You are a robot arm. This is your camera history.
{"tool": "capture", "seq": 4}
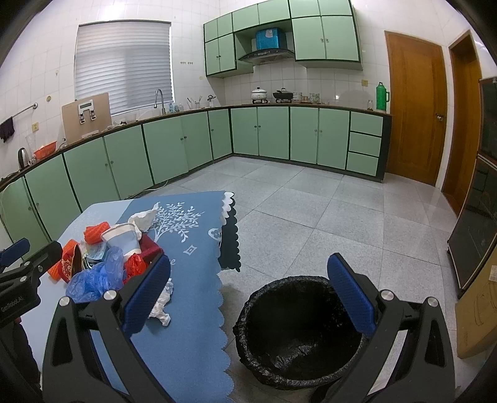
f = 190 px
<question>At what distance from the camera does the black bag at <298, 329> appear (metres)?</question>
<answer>0.53 m</answer>
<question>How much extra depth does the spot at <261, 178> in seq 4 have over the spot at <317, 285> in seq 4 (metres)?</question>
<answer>1.46 m</answer>
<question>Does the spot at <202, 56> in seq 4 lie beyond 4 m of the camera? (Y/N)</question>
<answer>N</answer>
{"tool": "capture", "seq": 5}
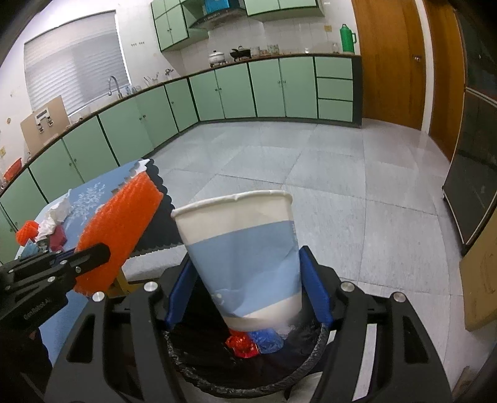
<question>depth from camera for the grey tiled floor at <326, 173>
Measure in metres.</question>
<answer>1.09 m</answer>
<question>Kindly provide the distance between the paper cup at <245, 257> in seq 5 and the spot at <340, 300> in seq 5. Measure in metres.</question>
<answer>0.05 m</answer>
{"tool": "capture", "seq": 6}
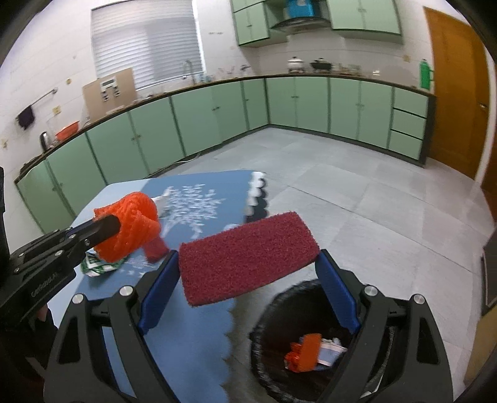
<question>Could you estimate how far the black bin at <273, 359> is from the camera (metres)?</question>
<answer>0.35 m</answer>
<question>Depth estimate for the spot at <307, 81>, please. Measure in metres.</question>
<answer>1.77 m</answer>
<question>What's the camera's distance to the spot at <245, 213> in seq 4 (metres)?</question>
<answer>1.40 m</answer>
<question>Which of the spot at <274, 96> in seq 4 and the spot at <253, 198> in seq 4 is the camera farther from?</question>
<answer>the spot at <274, 96> in seq 4</answer>
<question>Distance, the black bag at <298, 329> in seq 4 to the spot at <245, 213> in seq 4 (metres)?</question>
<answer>0.96 m</answer>
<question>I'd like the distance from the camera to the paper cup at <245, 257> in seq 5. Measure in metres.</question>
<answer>0.09 m</answer>
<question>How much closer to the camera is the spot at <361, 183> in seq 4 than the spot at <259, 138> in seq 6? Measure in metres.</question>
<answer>0.46 m</answer>
